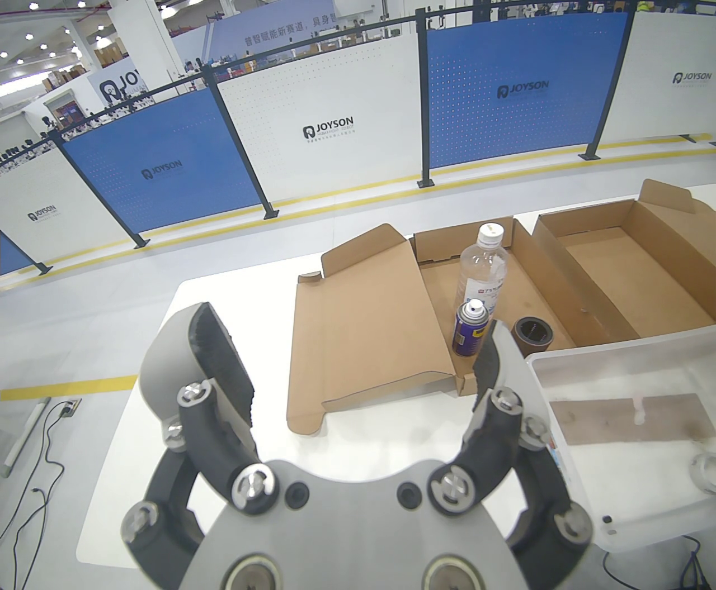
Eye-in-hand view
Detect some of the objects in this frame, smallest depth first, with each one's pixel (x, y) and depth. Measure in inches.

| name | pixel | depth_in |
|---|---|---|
| blue spray can | [472, 319] | 14.5 |
| clear plastic bottle | [483, 263] | 14.5 |
| brown cylindrical container | [531, 334] | 15.1 |
| open cardboard box | [378, 320] | 18.4 |
| blue partition panel | [502, 87] | 74.8 |
| white partition panel | [345, 118] | 81.0 |
| blue partition panel | [175, 160] | 87.6 |

